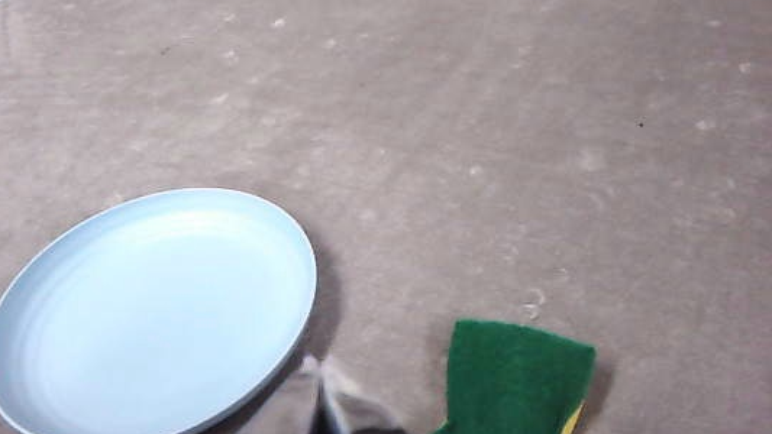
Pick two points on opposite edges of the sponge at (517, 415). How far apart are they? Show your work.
Physical size: about 5.6 cm
Edge pixels: (448, 403), (572, 425)
Apparent size = sqrt((572 - 448)^2 + (425 - 403)^2) = 126 px
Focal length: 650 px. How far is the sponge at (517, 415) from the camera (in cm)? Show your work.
Depth = focal length * physical size / apparent size = 650 * 5.6 / 126 = 28.9 cm
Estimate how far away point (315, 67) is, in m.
0.612
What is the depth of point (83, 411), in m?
0.366
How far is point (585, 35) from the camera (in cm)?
57.1
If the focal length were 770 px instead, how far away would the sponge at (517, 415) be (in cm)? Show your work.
Depth = focal length * physical size / apparent size = 770 * 5.6 / 126 = 34.2 cm
